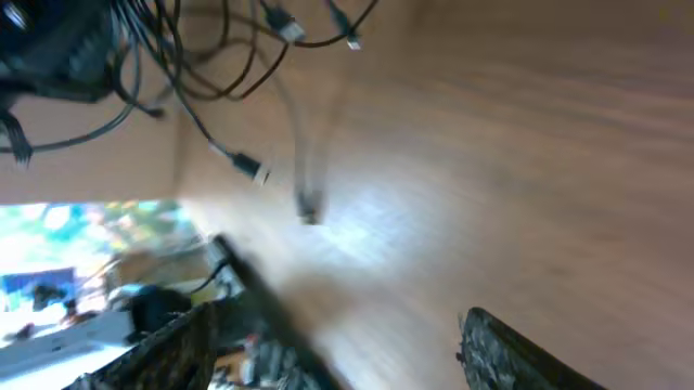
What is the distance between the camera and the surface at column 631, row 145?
176 mm.
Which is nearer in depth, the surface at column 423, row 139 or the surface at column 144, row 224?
It's the surface at column 423, row 139.
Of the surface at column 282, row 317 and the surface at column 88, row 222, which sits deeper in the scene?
Farther: the surface at column 88, row 222
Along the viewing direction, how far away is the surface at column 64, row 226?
The depth is 2300 mm.
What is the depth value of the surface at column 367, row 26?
It's 322 mm away.
